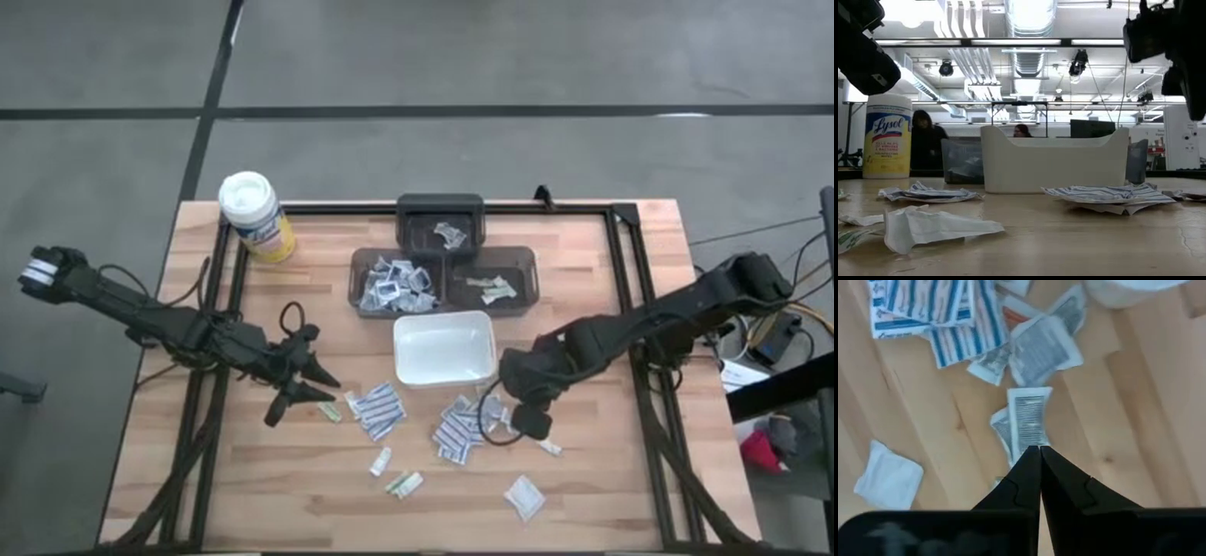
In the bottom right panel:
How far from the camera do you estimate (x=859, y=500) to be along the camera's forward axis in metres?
0.245

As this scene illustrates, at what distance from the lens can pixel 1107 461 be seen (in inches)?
7.42

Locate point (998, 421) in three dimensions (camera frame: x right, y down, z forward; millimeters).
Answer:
(-18, 3, 196)

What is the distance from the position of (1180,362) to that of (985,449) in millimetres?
155

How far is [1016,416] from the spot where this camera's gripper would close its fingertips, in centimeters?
8.4

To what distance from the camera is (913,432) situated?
217 mm

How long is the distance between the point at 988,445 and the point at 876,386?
0.363 ft

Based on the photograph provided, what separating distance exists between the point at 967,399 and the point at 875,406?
0.088 meters

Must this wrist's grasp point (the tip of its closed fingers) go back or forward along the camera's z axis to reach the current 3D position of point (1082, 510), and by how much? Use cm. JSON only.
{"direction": "back", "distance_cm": 5.0}

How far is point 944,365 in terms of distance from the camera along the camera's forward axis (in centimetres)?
19.1

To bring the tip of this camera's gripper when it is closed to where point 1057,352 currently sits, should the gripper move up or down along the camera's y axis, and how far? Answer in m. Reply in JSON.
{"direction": "up", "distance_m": 0.064}

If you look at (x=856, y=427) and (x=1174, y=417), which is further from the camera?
(x=856, y=427)

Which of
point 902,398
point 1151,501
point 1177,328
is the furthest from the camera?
point 902,398

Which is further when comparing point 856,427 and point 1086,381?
point 856,427

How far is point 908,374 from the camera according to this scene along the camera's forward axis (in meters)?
0.206

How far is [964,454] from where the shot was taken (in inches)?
8.33

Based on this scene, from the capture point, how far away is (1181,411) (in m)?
0.171

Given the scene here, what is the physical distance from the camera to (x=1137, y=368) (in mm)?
171

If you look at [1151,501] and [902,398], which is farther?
[902,398]

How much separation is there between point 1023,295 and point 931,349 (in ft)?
0.272

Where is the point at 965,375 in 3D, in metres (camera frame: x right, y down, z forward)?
(-0.044, -0.034, 0.197)

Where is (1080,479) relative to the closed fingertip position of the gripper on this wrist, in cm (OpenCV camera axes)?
(0.7, 0.0, -3.5)

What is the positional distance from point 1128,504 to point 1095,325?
14.0cm

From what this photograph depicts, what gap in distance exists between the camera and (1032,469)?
8.2cm

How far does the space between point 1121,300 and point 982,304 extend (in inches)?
3.65

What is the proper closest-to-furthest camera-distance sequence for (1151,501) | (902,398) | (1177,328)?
(1177,328) → (1151,501) → (902,398)

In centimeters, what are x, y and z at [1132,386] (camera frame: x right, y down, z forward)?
(7.7, -2.2, 17.4)
